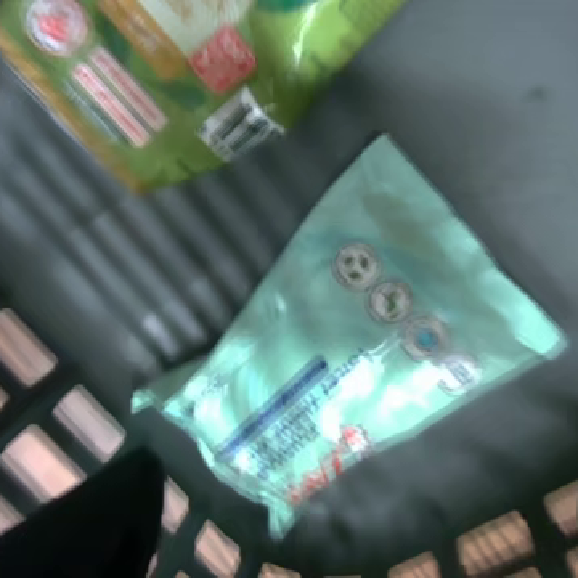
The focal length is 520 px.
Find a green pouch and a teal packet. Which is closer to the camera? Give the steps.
Green pouch: pixel (174, 79), depth ≈ 12.9 cm
Teal packet: pixel (384, 326), depth ≈ 16.0 cm
Comparison: 12.9 < 16.0
Closer: green pouch
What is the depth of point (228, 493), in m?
0.204
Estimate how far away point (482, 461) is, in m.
0.196
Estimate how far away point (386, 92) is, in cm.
15.7
